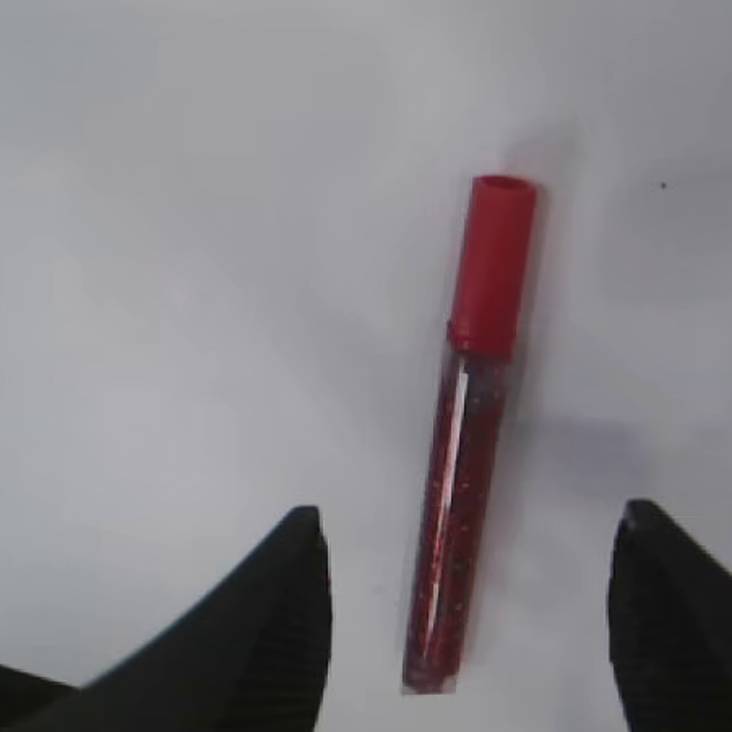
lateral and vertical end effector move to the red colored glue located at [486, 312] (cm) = right 0.5, then up 1.8
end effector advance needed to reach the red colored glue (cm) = 4.2
